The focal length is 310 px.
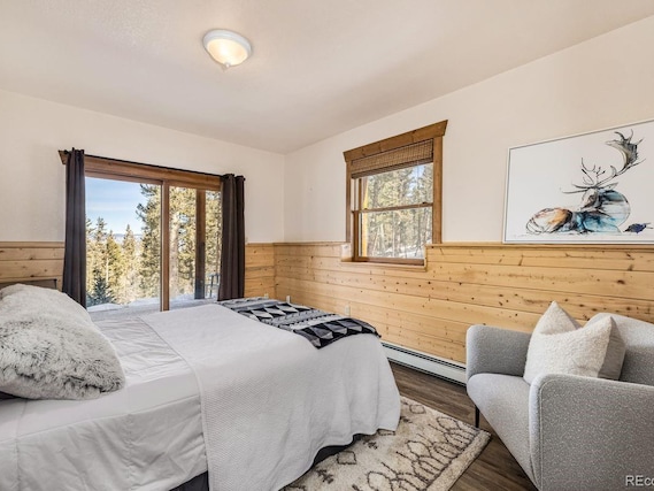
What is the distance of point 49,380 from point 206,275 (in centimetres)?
303

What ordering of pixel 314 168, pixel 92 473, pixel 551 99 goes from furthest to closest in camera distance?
pixel 314 168, pixel 551 99, pixel 92 473

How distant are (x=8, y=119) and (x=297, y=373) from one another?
353 centimetres

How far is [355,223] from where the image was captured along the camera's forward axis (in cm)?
375

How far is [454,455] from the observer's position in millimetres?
1760

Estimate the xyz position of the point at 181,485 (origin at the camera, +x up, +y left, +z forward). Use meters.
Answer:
(-0.96, 0.58, 1.24)

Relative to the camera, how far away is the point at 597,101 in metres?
2.03

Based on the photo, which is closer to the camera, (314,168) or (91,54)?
(91,54)

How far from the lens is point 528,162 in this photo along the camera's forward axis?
7.57ft

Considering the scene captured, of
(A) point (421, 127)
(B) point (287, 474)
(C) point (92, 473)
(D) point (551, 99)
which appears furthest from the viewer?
(A) point (421, 127)

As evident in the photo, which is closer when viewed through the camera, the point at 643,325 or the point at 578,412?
the point at 578,412

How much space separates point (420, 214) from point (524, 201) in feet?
3.17

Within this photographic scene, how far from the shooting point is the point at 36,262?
9.86ft

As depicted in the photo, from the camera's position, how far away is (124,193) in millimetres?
3513

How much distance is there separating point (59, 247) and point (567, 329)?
4.27 metres

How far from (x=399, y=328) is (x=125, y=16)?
3.22 meters

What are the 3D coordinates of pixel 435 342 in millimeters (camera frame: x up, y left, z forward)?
(-898, -1006, 2832)

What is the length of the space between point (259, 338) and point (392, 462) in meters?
1.02

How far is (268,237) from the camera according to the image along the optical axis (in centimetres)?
468

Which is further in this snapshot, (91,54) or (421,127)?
(421,127)

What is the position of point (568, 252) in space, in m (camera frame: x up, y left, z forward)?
(-0.05, -1.68, 2.10)

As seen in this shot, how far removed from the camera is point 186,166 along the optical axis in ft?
12.7

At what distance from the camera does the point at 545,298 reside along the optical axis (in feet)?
7.21
